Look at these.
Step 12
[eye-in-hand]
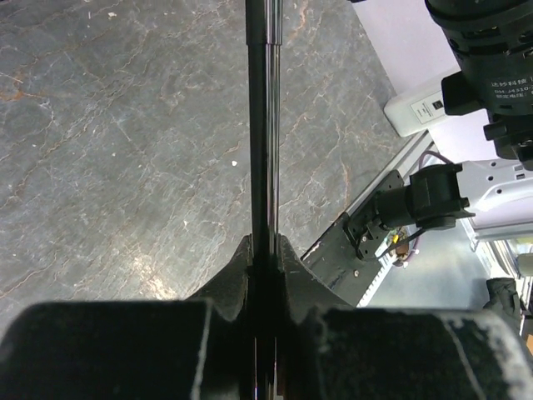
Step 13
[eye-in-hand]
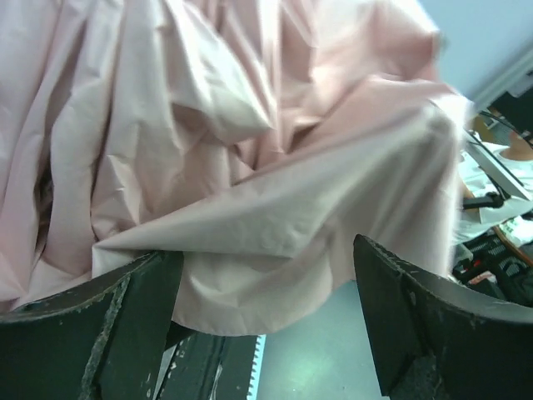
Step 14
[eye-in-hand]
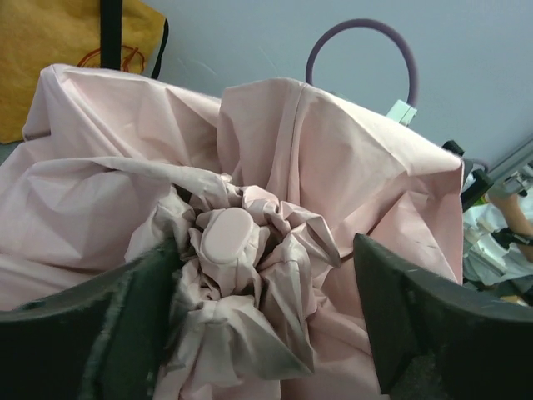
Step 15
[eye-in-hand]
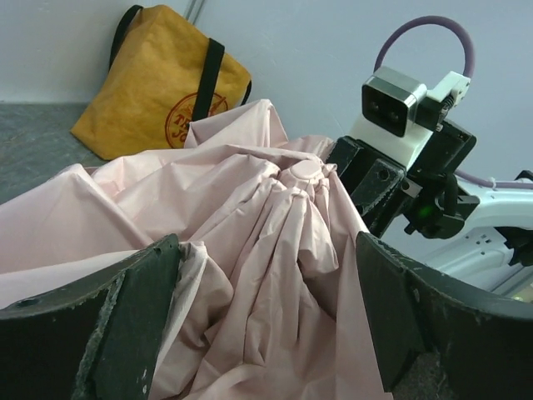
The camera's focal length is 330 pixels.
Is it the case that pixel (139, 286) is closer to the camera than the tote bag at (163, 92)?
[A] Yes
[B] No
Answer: A
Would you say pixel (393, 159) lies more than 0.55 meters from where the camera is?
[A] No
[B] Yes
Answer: A
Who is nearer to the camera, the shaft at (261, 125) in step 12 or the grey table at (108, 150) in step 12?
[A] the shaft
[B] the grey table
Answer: A
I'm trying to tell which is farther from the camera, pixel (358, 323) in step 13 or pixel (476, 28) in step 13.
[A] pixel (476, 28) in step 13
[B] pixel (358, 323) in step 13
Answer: B
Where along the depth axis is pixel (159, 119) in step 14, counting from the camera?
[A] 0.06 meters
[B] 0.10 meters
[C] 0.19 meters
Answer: C
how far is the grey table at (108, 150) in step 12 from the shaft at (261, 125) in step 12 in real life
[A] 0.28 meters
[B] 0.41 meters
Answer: A
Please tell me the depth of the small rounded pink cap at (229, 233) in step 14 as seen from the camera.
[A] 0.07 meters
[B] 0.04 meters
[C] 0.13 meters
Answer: C
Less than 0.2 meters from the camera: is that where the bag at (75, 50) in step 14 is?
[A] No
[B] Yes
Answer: A
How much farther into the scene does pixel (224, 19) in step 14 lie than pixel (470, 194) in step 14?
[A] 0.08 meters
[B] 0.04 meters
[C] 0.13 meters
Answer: C
